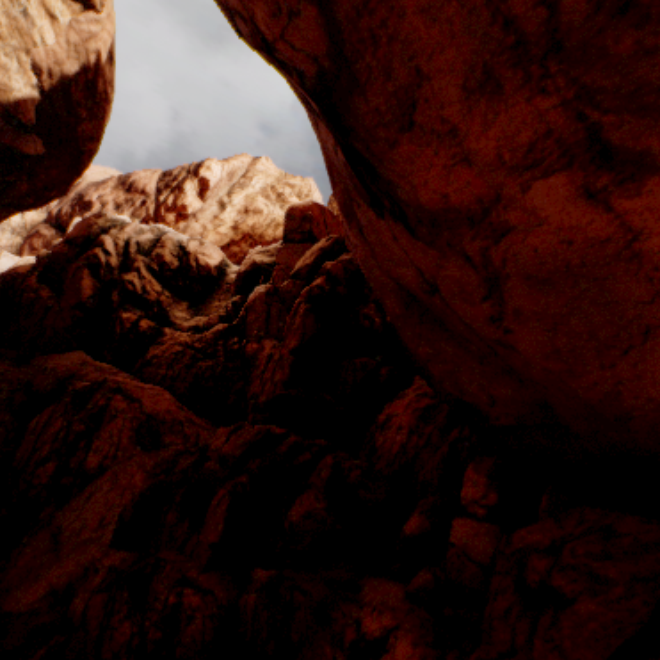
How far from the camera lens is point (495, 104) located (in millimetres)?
5923

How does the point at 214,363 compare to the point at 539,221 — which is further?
the point at 214,363

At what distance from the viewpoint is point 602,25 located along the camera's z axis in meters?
4.89

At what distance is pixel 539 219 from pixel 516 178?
62cm

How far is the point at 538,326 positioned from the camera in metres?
8.22

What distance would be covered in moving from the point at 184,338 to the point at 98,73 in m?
14.0

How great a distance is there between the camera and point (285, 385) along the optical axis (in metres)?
24.5

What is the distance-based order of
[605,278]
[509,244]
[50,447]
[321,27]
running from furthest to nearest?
[50,447]
[509,244]
[605,278]
[321,27]

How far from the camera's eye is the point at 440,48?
18.4 feet

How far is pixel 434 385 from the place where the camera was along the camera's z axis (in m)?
13.0

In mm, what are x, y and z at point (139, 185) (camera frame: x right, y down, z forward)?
(-14613, -11086, 41566)

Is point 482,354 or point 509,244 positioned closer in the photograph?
point 509,244

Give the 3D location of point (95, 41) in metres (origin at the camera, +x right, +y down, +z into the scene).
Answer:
(-9.41, -11.56, 21.34)

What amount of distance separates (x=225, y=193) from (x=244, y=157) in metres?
4.95

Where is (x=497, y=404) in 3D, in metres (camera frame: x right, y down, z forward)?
(3.00, 1.33, 10.94)

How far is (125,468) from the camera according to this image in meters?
20.2

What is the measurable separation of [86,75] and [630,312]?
72.3 feet

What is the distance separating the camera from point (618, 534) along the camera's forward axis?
26.6 feet

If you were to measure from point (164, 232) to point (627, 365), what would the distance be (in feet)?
114

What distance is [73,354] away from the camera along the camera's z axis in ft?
99.6

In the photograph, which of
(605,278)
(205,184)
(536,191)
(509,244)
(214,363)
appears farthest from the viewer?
(205,184)

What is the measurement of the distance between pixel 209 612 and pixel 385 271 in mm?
8976
